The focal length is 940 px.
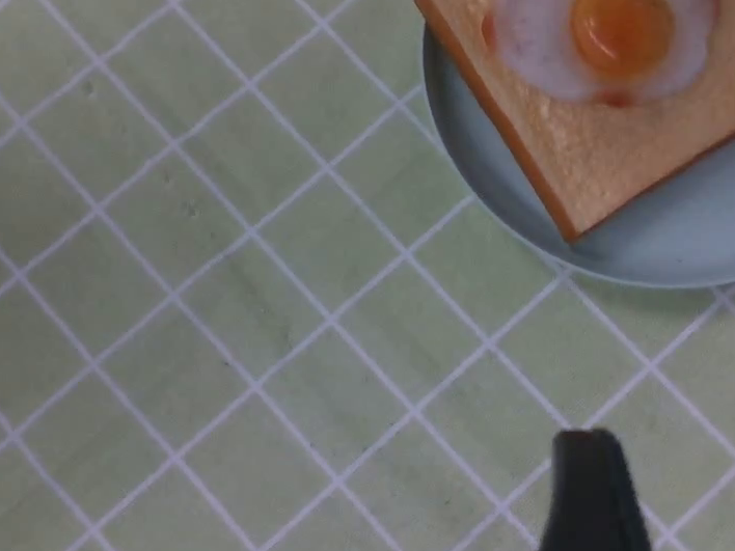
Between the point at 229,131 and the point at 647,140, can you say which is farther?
the point at 229,131

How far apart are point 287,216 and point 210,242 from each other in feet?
0.104

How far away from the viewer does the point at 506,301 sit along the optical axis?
36.3 centimetres

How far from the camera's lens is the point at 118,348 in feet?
1.219

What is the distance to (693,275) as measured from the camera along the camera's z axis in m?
0.349

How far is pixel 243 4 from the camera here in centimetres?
39.6

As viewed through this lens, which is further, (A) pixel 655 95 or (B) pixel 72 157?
(B) pixel 72 157

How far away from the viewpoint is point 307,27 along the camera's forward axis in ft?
1.285

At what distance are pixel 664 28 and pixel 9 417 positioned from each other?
287 mm

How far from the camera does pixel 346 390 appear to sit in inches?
14.24

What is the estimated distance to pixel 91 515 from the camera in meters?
0.360

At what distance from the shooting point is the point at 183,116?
15.28 inches

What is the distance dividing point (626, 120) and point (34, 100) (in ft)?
0.776

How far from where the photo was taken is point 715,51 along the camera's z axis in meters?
0.347

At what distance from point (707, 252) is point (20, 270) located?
0.268m

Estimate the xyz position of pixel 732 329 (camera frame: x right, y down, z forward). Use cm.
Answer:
(14.0, 2.1, 35.4)

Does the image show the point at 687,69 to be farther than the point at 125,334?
No

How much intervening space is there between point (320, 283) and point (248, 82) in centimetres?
8.9

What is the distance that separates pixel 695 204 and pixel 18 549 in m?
0.288

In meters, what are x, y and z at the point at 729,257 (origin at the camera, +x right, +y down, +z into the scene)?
(0.139, -0.007, 0.353)

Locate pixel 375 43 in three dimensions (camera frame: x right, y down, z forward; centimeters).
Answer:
(0.3, -9.6, 38.8)
